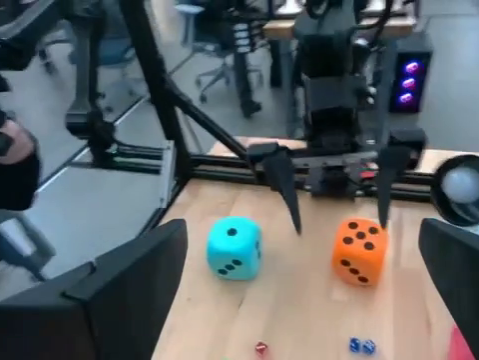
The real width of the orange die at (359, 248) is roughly 7.6 cm.
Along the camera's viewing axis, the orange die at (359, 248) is 49.1 cm out.
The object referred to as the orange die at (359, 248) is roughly 11.0 cm long.
